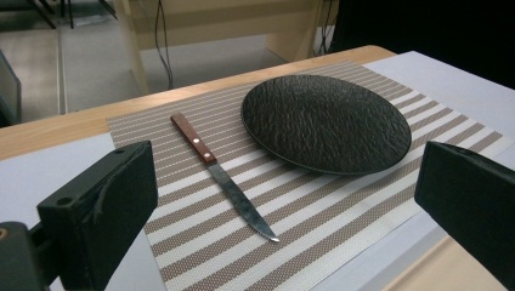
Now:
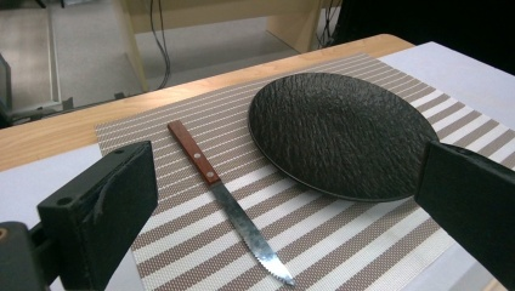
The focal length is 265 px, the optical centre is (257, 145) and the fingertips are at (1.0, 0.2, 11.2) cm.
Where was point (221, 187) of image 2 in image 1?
[217, 166]
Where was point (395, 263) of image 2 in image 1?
[366, 226]
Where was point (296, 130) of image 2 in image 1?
[284, 121]
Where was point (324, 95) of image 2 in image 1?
[311, 93]
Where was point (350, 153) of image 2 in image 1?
[331, 140]
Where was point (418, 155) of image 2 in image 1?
[391, 141]
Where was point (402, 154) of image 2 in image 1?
[377, 140]
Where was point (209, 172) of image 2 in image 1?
[206, 153]
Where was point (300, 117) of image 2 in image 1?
[288, 111]
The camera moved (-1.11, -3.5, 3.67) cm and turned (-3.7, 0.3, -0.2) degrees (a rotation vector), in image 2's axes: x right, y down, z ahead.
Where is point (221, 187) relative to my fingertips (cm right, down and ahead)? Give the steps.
Match in image 1: (217, 166)
Lens distortion: small
Without the rotation = (217, 166) rotated by (3.7, -0.3, 0.2) degrees = (216, 149)
Parallax in y = 149 - 187 = -38 px
Pixels from centre = 149 - 145 = 4 px
Depth = (focal length · move down - pixels from centre · move ahead) / parallax = (265 · (-3.5) - 4 · 3.67) / (-38) = (-927.5 - 14.68) / (-38) = -942.18 / (-38) = 24.8 cm
Right of the camera = (x - centre x) · depth / focal length = (221 - 257) · 24.8 / 265 = -3.4 cm
Down from the camera = (y - centre y) · depth / focal length = (187 - 145) · 24.8 / 265 = 3.9 cm
From the fingertips = (right, down, depth) - fingertips = (-3.4, 3.9, 24.8) - (1.0, 0.2, 11.2) = (-4.4, 3.7, 13.6) cm
Is that point where the fingertips would close? no
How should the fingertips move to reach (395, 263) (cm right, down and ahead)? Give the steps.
Match in image 1: (366, 226)
Lens distortion: small
Without the rotation = (366, 226) rotated by (3.7, -0.3, 0.2) degrees = (362, 208)
Parallax in y = 208 - 263 = -55 px
Pixels from centre = 208 - 145 = 63 px
Depth = (focal length · move down - pixels from centre · move ahead) / parallax = (265 · (-3.5) - 63 · 3.67) / (-55) = (-927.5 - 231.21) / (-55) = -1158.71 / (-55) = 21.1 cm
Right of the camera ≈ 11.1 cm
Down from the camera ≈ 9.5 cm
From the fingertips = (right, down, depth) - fingertips = (11.1, 9.5, 21.1) - (1.0, 0.2, 11.2) = (10.1, 9.3, 9.9) cm
Is that point where the fingertips would close? no
